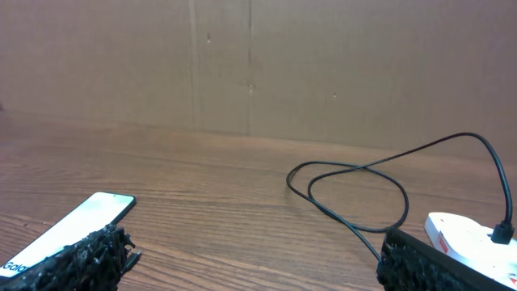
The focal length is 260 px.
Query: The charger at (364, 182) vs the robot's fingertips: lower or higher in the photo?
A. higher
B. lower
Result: A.
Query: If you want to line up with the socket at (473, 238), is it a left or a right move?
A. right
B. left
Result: A.
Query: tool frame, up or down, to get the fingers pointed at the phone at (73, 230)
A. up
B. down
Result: B.
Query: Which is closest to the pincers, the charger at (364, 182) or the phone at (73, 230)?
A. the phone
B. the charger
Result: A.
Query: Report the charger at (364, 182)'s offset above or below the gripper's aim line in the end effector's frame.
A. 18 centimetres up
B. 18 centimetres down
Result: B.
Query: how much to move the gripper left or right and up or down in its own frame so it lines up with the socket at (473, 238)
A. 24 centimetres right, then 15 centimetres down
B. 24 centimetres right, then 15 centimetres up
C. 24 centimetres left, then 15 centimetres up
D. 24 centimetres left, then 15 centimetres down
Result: A.
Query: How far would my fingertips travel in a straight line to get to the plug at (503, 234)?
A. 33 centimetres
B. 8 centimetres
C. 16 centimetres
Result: A.
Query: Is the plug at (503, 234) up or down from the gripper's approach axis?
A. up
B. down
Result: B.
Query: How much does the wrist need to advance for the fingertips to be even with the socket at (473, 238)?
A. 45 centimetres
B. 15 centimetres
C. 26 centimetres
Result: B.
